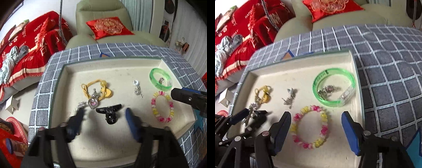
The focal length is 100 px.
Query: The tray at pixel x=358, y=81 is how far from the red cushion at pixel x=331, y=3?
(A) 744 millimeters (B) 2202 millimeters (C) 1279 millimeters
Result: (A) 744 millimeters
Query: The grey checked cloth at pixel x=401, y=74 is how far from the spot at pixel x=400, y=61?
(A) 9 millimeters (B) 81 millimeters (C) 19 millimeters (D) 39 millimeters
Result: (D) 39 millimeters
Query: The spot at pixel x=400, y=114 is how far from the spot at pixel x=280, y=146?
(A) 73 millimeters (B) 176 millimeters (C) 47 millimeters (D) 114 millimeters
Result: (B) 176 millimeters
